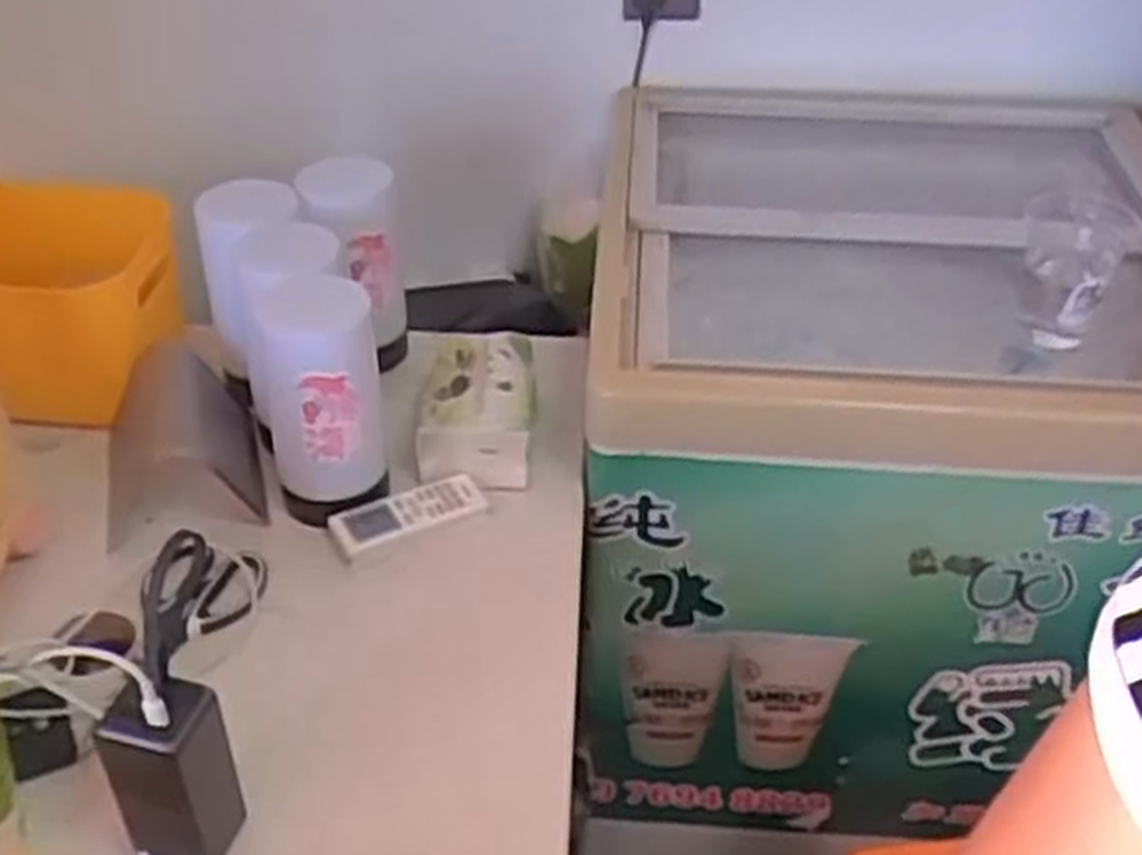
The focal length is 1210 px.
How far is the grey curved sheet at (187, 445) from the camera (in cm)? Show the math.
Edge pixels: (181, 339), (109, 552)
Real span ≈ 18.2 cm
Span in pixels = √((181 − 109)² + (552 − 339)²) = 225 px
Depth = focal length × real span ÷ span in pixels = 1210 × 18.2 ÷ 225 = 97.9 cm
